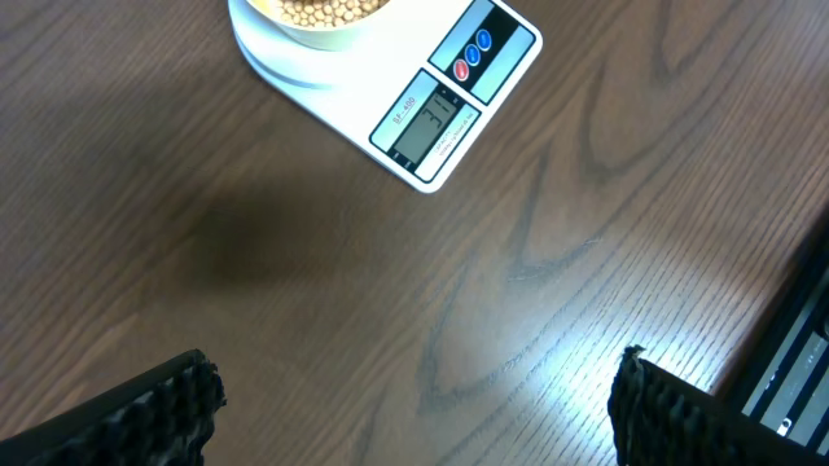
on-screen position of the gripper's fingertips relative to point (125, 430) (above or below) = above
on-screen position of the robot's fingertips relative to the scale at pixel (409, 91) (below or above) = below
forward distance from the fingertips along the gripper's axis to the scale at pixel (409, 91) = 0.249 meters
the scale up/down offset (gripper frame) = up: 0.030 meters
